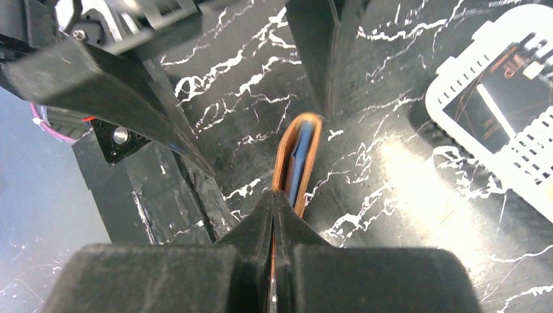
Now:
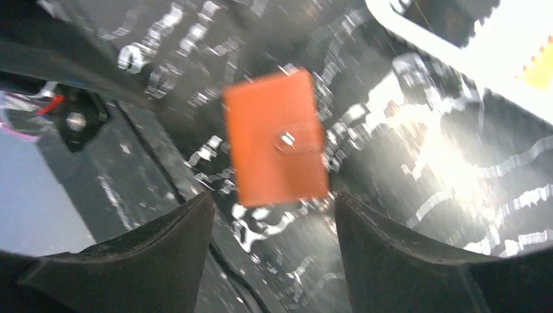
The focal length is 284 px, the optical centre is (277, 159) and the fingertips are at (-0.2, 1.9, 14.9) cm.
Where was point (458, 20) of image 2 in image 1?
[496, 129]
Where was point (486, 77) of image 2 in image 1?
[511, 179]
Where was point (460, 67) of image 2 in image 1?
[490, 167]
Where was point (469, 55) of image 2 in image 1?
[500, 159]
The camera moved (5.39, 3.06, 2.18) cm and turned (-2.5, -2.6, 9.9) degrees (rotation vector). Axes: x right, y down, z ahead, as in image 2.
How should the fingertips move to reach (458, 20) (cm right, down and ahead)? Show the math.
Same point in image 1: (496, 129)
Lens distortion: small
Corrected for the turn = (496, 129) rotated by (2.5, 2.6, -9.9) degrees = (509, 75)
Parallax in y = 75 - 20 = 55 px
Pixels from centre = 75 - 159 = -84 px
Depth = (focal length * move down - pixels from centre * move ahead) / parallax = (284 * 3.06 - (-84) * 2.18) / 55 = (869.04 - (-183.12)) / 55 = 1052.16 / 55 = 19.1 cm
Right of the camera ≈ 12.4 cm
Down from the camera ≈ -9.5 cm
Offset = (right, down, depth) - fingertips = (12.4, -9.5, 19.1) - (-0.2, 1.9, 14.9) = (12.6, -11.4, 4.2) cm
Would the fingertips close on that exact spot? no
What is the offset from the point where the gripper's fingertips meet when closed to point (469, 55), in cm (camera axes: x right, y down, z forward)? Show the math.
Same point in image 1: (500, 159)
Lens distortion: small
Corrected for the turn = (500, 159) rotated by (2.5, 2.6, -9.9) degrees = (518, 105)
Parallax in y = 105 - 55 = 50 px
Pixels from centre = 105 - 159 = -54 px
Depth = (focal length * move down - pixels from centre * move ahead) / parallax = (284 * 3.06 - (-54) * 2.18) / 50 = (869.04 - (-117.72)) / 50 = 986.76 / 50 = 19.7 cm
Right of the camera ≈ 13.6 cm
Down from the camera ≈ -7.3 cm
Offset = (right, down, depth) - fingertips = (13.6, -7.3, 19.7) - (-0.2, 1.9, 14.9) = (13.8, -9.2, 4.8) cm
Would the fingertips close on that exact spot? no
